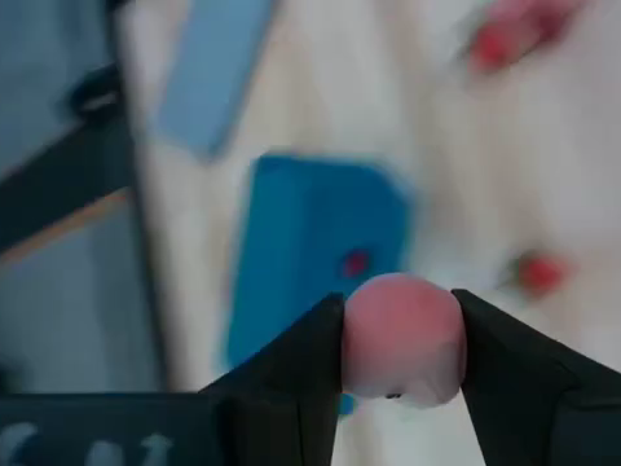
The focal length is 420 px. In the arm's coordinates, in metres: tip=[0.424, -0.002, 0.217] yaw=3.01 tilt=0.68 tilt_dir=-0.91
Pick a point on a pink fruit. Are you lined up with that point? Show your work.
Pink fruit: at (401, 339)
Going straight down, the gripper lands at: (396, 310)
Error right in the picture ≈ 0.009 m
Error up in the picture ≈ -0.005 m
Picture right, in the arm's axes = (cos(yaw), sin(yaw)) = (cos(3.01), sin(3.01)) = (-0.991, 0.131)
Picture up, in the arm's axes = (-sin(yaw), cos(yaw)) = (-0.131, -0.991)
Move = error right × picture right + error up × picture up = 0.009 × (-0.991, 0.131) + (-0.005) × (-0.131, -0.991) = (-0.008, 0.006) m
Target = tip + move = (0.424, -0.002) + (-0.008, 0.006) = (0.416, 0.004) m
Length of the move = √((-0.008)² + 0.006²) = 0.010 m
Lined up (within 0.02 m)? 0.010 < 0.02, so yes
